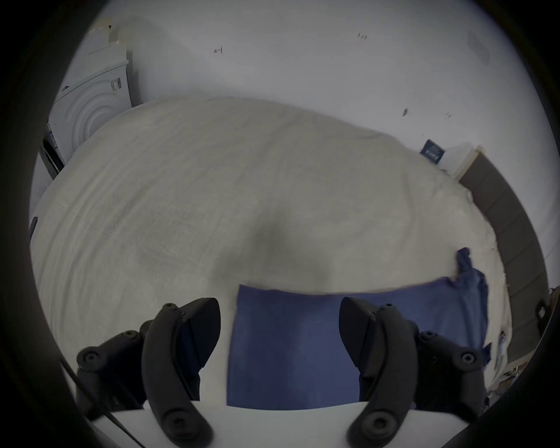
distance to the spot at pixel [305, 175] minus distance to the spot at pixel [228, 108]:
-7.7 in
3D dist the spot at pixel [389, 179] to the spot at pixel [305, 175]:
10.0 in
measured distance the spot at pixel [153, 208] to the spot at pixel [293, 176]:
9.6 in
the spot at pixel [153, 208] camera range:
8.1 in
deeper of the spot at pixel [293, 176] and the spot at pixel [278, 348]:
The spot at pixel [293, 176]
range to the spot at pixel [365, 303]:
3.4 in
